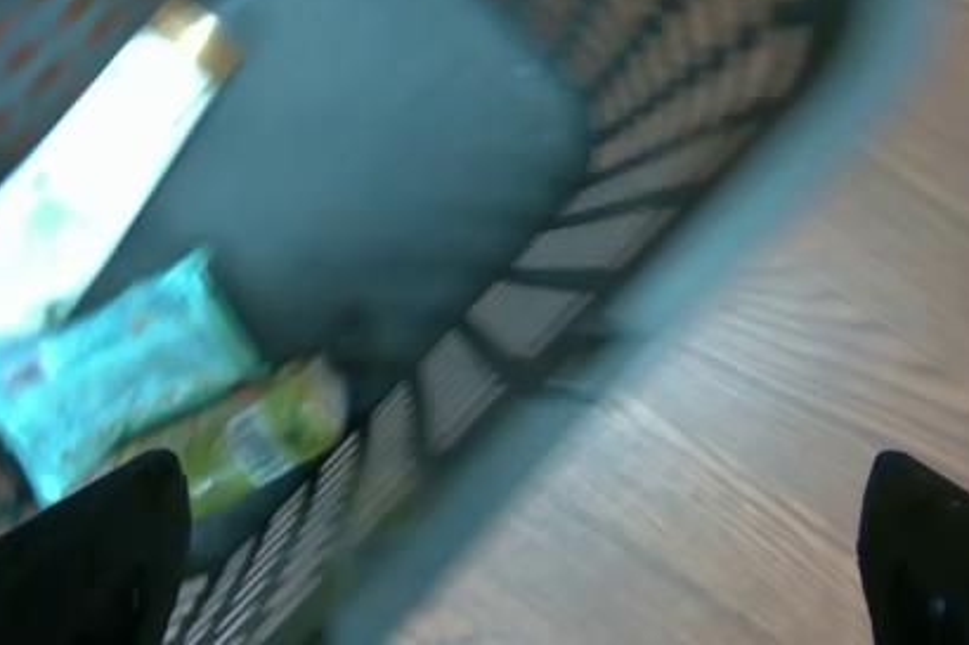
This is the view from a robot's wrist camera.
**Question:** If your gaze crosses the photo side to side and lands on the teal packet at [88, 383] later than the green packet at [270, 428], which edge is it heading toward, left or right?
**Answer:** Left

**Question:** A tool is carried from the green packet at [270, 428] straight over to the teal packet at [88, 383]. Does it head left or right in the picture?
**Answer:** Left

